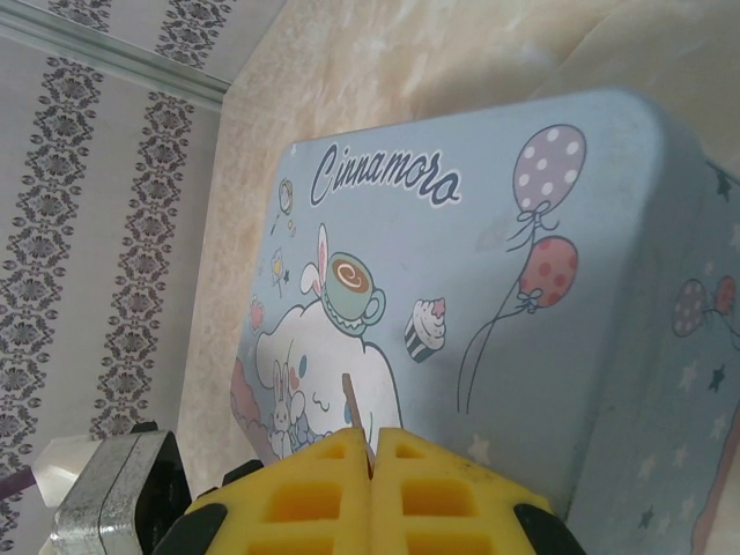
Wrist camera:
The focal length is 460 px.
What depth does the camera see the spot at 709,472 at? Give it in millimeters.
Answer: Seen from the camera, the spot at 709,472 lies at a depth of 108 mm.
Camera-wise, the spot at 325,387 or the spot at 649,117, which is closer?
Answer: Of the spot at 649,117 and the spot at 325,387, the one nearer the lens is the spot at 649,117.
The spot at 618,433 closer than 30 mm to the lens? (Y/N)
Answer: N
